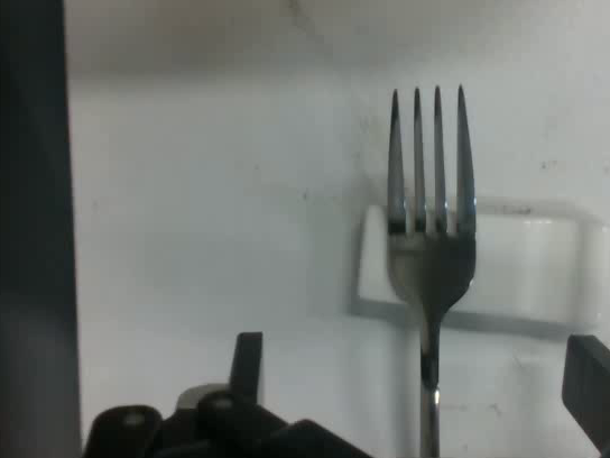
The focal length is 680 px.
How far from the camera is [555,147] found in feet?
0.718

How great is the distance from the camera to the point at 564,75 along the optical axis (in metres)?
0.219

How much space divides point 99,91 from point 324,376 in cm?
13.5

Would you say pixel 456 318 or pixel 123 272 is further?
pixel 123 272

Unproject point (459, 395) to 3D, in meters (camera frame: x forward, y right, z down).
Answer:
(0.227, 0.051, 0.056)

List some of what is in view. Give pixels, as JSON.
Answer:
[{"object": "fork", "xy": [430, 245]}]

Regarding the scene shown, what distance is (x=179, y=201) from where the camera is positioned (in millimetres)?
249

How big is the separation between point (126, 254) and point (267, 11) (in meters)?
0.103

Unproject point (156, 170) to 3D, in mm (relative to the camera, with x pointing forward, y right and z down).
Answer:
(251, -55, -22)

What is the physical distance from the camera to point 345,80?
0.236 m

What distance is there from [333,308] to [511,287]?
0.197 ft

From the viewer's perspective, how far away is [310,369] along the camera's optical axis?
0.239 meters

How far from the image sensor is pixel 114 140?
0.255 meters

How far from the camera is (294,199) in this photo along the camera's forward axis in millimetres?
240

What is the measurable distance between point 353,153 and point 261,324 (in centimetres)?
6.9

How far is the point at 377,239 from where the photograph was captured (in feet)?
0.752

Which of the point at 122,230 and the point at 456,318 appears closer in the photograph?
the point at 456,318
